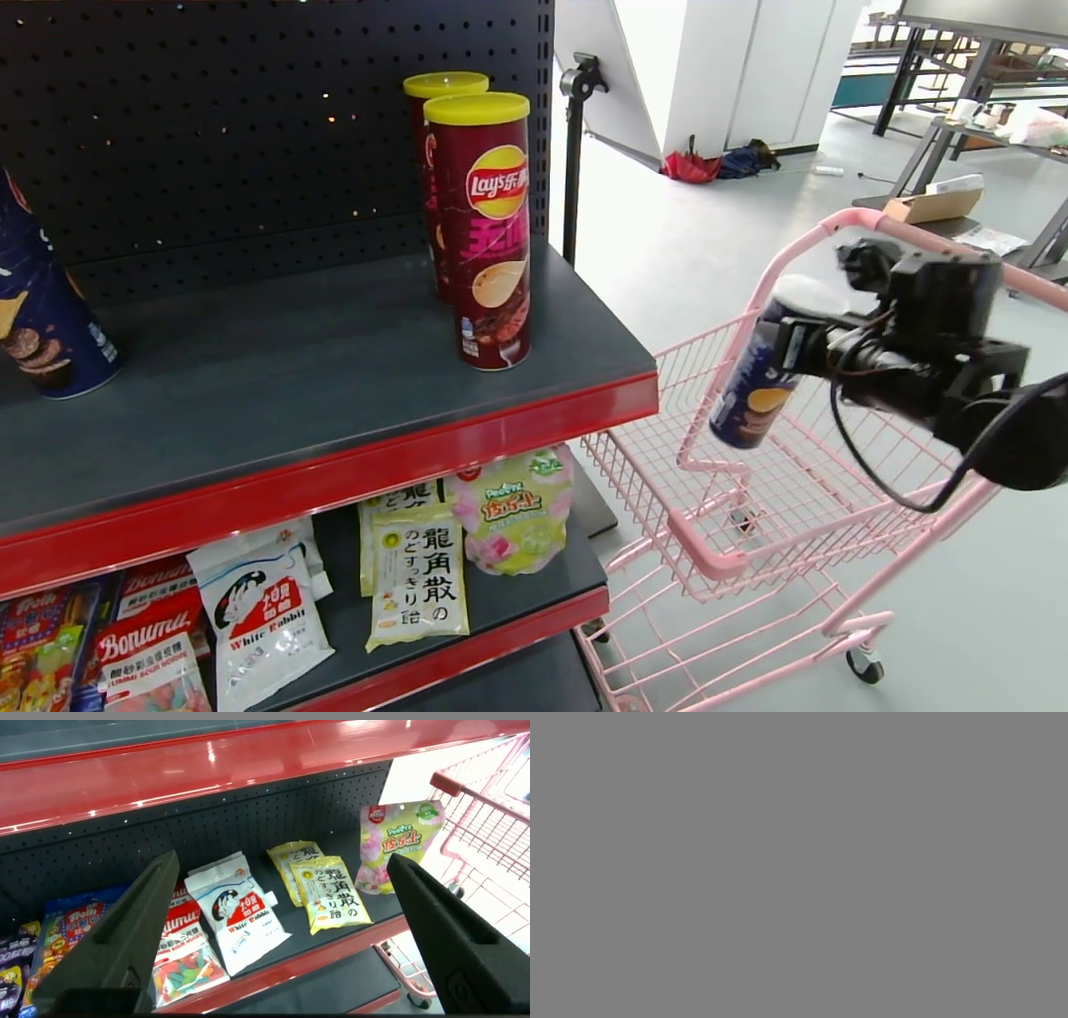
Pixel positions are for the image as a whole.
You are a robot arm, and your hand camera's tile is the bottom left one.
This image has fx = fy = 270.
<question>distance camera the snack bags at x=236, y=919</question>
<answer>about 523 millimeters</answer>
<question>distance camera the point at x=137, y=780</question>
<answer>about 180 millimeters</answer>
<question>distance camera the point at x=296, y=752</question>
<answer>about 209 millimeters</answer>
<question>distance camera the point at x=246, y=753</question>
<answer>about 197 millimeters</answer>
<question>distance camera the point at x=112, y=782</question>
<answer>about 177 millimeters</answer>
